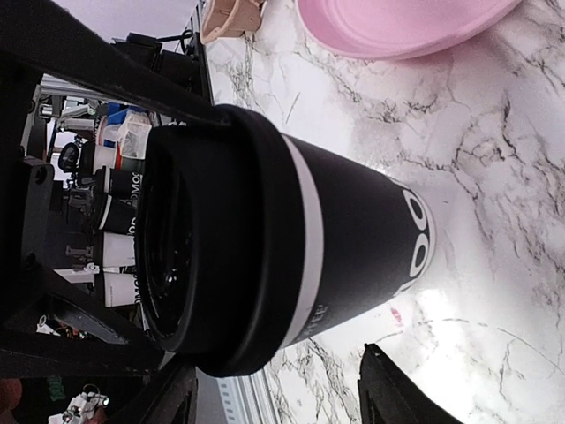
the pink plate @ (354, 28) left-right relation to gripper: right
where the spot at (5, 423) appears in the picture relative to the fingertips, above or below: below
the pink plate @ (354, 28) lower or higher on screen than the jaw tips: higher
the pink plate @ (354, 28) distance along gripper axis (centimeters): 15.6
